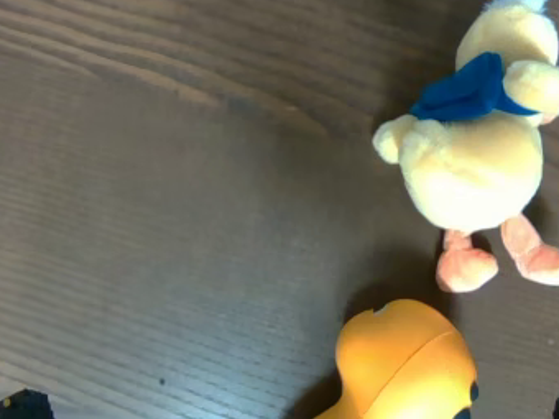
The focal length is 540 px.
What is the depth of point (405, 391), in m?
0.227
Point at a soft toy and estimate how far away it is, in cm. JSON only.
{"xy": [464, 147], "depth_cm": 23.9}
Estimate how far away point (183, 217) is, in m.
0.298
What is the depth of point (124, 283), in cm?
29.5
